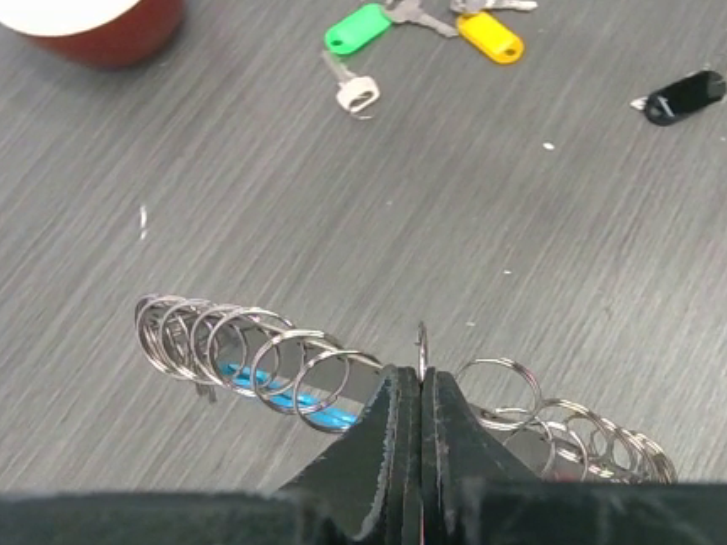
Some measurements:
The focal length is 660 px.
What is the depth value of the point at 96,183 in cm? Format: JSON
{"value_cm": 42.0}
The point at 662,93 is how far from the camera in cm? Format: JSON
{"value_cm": 36.6}
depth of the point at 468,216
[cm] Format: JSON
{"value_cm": 36.5}
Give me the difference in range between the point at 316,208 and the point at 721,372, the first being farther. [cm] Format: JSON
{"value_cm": 7.7}
